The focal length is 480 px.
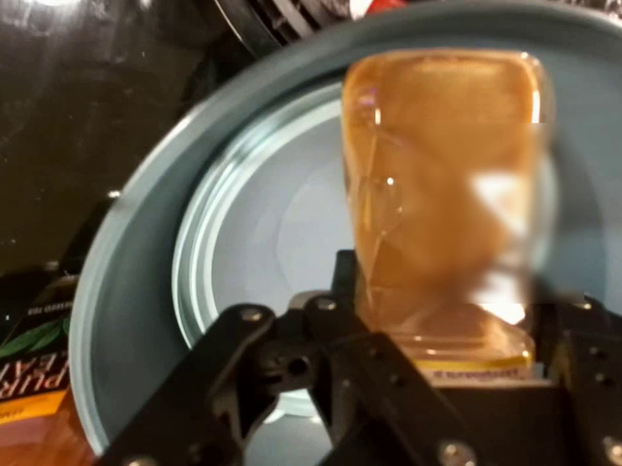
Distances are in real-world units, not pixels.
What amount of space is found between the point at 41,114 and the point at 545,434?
0.275m

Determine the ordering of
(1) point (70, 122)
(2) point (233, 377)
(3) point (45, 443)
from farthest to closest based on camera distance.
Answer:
(1) point (70, 122), (3) point (45, 443), (2) point (233, 377)

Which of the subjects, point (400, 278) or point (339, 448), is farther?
point (400, 278)

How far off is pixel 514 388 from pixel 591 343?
0.80 inches

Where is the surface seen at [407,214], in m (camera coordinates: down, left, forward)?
(-0.005, -0.028, 0.137)

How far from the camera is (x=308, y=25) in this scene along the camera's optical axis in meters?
0.238

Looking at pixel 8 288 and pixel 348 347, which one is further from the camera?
pixel 8 288

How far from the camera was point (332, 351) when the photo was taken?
0.327 feet

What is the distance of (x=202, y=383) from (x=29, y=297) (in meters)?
0.268

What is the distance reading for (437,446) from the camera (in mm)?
70

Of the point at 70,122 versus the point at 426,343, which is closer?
the point at 426,343

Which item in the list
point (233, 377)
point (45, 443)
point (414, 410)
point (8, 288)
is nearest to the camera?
point (414, 410)

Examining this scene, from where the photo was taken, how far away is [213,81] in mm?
263

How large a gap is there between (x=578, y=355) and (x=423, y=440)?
45 millimetres

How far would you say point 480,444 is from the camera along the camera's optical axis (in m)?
0.072

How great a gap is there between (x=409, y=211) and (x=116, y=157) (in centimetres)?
19.9

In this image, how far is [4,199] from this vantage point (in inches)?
11.05

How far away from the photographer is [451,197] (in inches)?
5.33

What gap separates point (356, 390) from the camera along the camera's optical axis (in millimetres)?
88

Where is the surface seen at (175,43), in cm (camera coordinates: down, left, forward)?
(-9.9, 7.0, 25.2)

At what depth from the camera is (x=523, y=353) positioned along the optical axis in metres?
0.133

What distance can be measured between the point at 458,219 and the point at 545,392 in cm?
5.6

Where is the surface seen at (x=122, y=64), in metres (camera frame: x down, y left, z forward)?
(-0.088, 0.097, 0.254)
